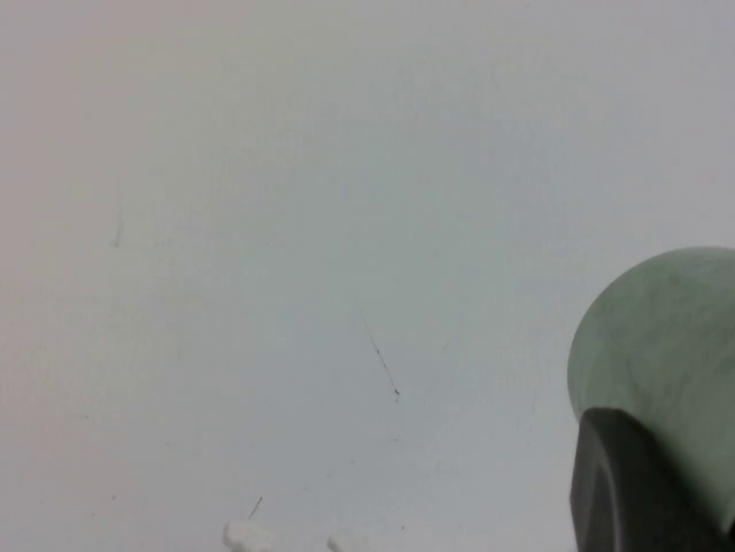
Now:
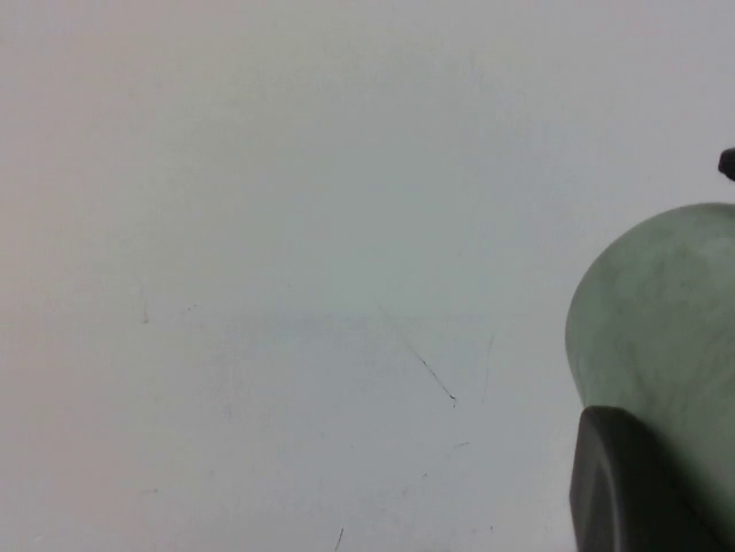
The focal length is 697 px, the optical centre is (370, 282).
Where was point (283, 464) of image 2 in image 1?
[218, 420]
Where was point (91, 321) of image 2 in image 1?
[61, 231]
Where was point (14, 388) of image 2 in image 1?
out of view
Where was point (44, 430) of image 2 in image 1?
out of view
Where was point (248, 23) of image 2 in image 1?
out of view
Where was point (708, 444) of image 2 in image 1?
on the gripper
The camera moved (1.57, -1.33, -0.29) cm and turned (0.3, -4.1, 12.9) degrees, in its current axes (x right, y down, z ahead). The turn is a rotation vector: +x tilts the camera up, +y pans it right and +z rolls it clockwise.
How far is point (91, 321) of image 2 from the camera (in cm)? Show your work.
In image 1: (61, 231)
Lens distortion: small
With the camera's turn undone = (61, 231) rotated by (-0.3, 4.1, -12.9) degrees = (116, 299)
Parallax in x = 116 − 91 = 25 px
Pixels from centre = 116 − 370 = -254 px
Depth = (focal length × move right − pixels from centre × move ahead) / parallax = (697 × 1.57 − (-254) × (-0.29)) / 25 = (1094.29 − 73.66) / 25 = 1020.63 / 25 = 40.8 cm
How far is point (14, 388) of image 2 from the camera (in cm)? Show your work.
In image 1: out of view, so can't triangulate
Estimated depth ≈ 39.9 cm
